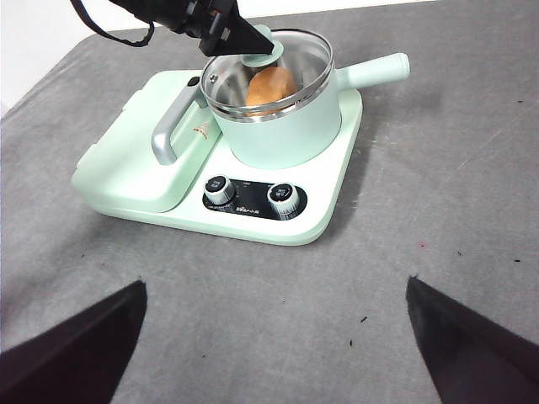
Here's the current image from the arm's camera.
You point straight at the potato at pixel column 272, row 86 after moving 0.5 cm left and 3.7 cm up.
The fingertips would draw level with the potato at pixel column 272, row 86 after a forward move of 35.0 cm.
